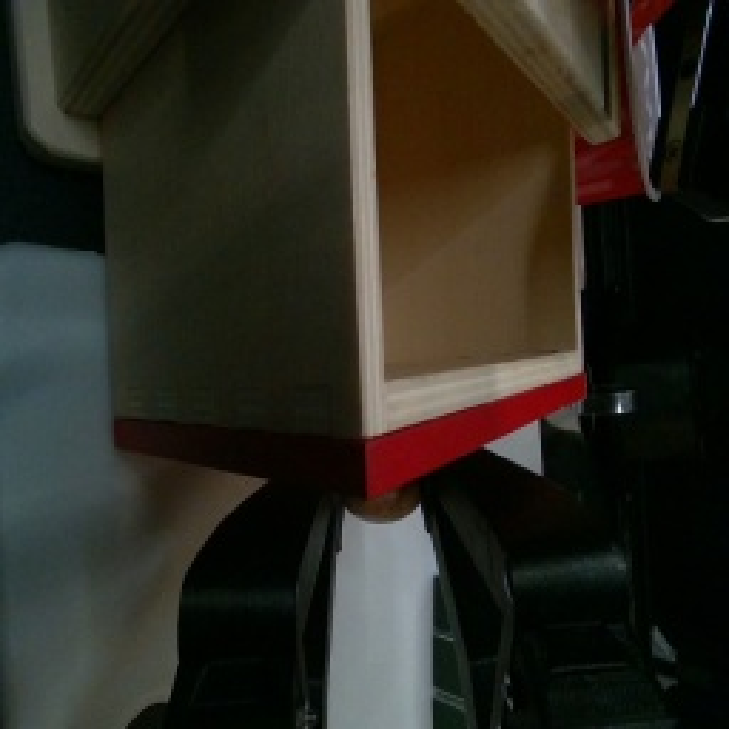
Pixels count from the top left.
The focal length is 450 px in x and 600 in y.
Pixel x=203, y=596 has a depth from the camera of seven centimetres.
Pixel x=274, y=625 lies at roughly seven centimetres from the camera.
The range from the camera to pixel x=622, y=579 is seven centimetres.
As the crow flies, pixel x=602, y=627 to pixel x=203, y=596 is six centimetres.
